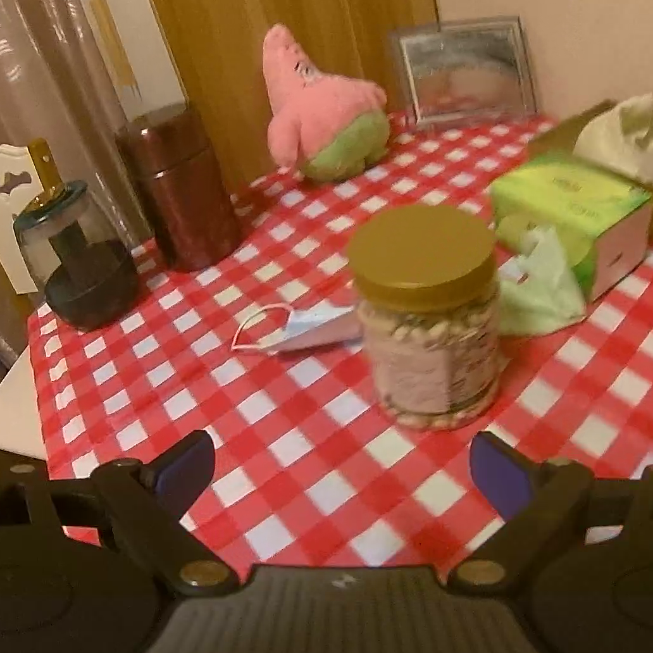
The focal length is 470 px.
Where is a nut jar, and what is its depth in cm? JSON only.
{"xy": [424, 264], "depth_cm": 27.4}
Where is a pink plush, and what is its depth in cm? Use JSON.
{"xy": [315, 107], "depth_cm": 58.6}
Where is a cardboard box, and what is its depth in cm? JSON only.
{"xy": [600, 215], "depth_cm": 34.8}
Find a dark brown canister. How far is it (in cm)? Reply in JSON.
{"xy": [167, 152], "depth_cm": 48.7}
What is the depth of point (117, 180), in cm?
137.9
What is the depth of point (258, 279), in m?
0.535
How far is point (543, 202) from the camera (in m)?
0.384
